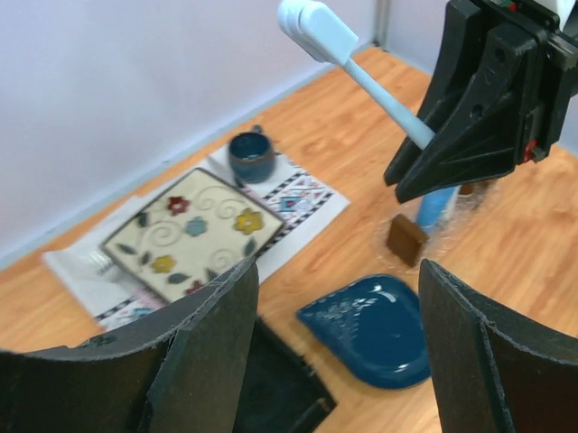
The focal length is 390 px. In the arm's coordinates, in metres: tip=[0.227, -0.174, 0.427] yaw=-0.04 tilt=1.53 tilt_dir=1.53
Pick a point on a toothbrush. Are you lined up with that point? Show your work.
Toothbrush: pixel (313, 27)
Spot straight below the gripper: below the picture
Gap right in the picture ≈ -0.010 m
Gap up in the picture ≈ 0.070 m
Picture right, in the arm's axes = (cos(yaw), sin(yaw)) = (cos(-0.04), sin(-0.04)) = (0.999, -0.040)
Picture up, in the arm's axes = (-sin(yaw), cos(yaw)) = (0.040, 0.999)
Move = gap right × picture right + gap up × picture up = -0.010 × (0.999, -0.040) + 0.070 × (0.040, 0.999) = (-0.007, 0.070) m
Goal = tip + move = (0.227, -0.174) + (-0.007, 0.070) = (0.220, -0.104) m
Distance to move = √((-0.007)² + 0.070²) = 0.070 m
Lined up (within 0.02 m)? 0.070 ≥ 0.02, so no
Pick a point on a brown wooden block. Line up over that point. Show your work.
Brown wooden block: pixel (406, 238)
Spot straight below the gripper: below the picture
Gap right in the picture ≈ 0.101 m
Gap up in the picture ≈ 0.249 m
Picture right, in the arm's axes = (cos(yaw), sin(yaw)) = (cos(-0.04), sin(-0.04)) = (0.999, -0.040)
Picture up, in the arm's axes = (-sin(yaw), cos(yaw)) = (0.040, 0.999)
Move = gap right × picture right + gap up × picture up = 0.101 × (0.999, -0.040) + 0.249 × (0.040, 0.999) = (0.111, 0.245) m
Goal = tip + move = (0.227, -0.174) + (0.111, 0.245) = (0.338, 0.071) m
Distance to move = √(0.111² + 0.245²) = 0.269 m
Lined up before moving (within 0.02 m)? 0.269 ≥ 0.02, so no
